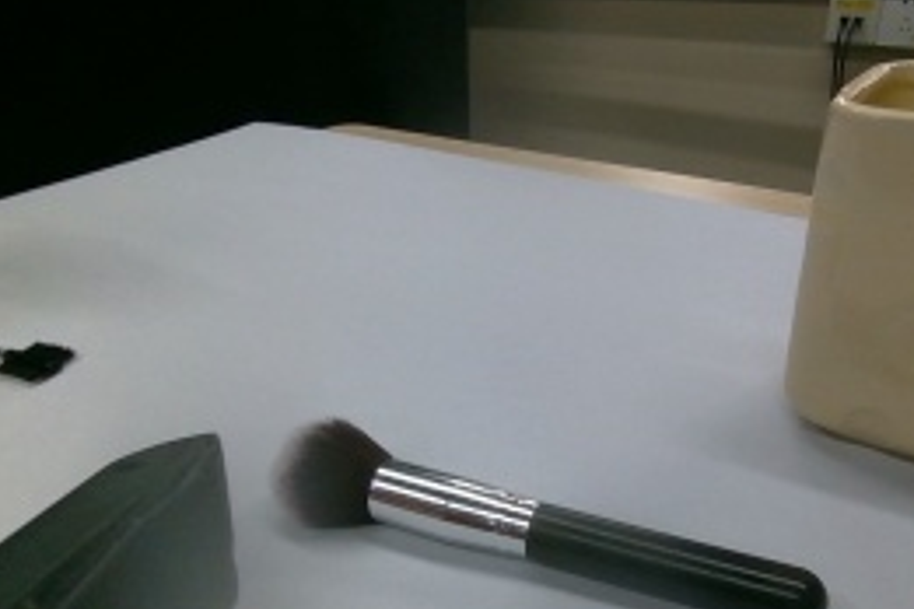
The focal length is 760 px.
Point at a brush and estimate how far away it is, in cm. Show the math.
Pixel: (348, 488)
Edges: (280, 462), (820, 583)
Apparent span = √((820 - 280)² + (583 - 462)²) = 553 px
Actual span ≈ 15.6 cm
Distance = focal length × actual span / apparent span = 760 × 15.6 / 553 = 21.4 cm
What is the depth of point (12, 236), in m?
0.461
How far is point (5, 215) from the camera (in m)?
0.495
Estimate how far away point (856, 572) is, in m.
0.211
